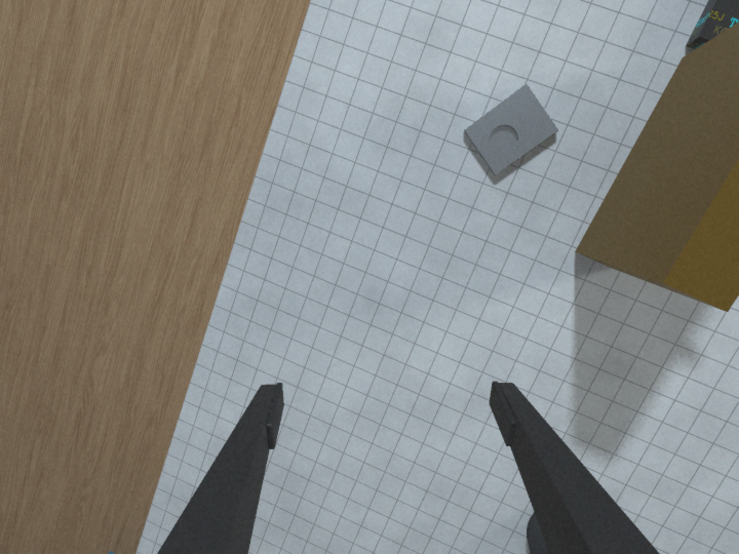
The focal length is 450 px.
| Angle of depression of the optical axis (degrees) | 77 |
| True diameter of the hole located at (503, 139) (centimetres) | 3 |
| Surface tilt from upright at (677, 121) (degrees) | 0 |
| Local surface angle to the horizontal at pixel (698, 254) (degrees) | 0 |
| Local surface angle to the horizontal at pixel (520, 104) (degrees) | 0 |
